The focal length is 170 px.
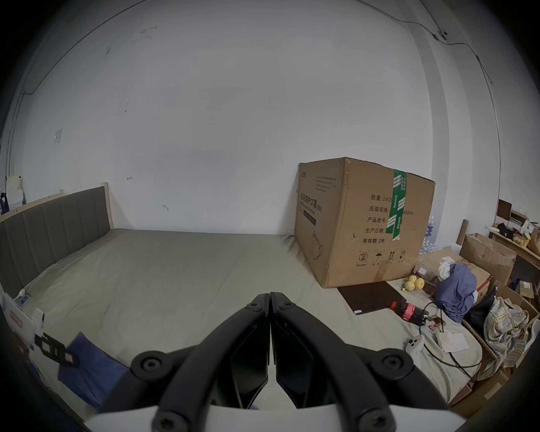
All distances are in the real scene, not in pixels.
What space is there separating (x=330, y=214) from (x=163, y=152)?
1.129 meters

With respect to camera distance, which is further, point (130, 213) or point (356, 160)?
point (130, 213)

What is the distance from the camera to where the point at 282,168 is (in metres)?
1.092

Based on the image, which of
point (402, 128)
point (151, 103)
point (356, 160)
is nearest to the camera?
point (356, 160)

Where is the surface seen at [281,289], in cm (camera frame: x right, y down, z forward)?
(4.2, 28.0, 60.3)

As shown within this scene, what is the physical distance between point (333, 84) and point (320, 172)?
0.826 meters

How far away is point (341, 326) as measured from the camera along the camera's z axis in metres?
0.421

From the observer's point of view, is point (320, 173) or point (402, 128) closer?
point (320, 173)

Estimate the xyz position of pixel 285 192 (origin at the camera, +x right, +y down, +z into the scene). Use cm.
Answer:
(10.3, -15.7, 113.7)

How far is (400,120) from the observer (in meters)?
1.031

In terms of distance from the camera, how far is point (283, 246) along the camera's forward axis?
99.4 cm

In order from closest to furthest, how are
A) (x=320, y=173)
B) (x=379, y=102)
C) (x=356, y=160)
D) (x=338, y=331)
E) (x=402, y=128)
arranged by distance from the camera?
(x=338, y=331), (x=356, y=160), (x=320, y=173), (x=379, y=102), (x=402, y=128)

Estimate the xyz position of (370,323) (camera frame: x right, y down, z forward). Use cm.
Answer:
(32.7, 34.8, 41.5)

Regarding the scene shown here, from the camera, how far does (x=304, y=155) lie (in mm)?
1080

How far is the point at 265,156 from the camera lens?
1.062 metres

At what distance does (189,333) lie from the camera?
0.366m

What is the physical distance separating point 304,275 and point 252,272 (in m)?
0.229

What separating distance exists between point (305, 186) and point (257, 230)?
464 mm

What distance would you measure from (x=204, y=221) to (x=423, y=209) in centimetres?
129.1

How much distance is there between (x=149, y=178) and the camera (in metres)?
1.014

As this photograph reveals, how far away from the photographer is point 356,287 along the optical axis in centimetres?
61.0

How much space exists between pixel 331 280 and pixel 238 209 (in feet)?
2.474

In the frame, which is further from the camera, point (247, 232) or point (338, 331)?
point (247, 232)
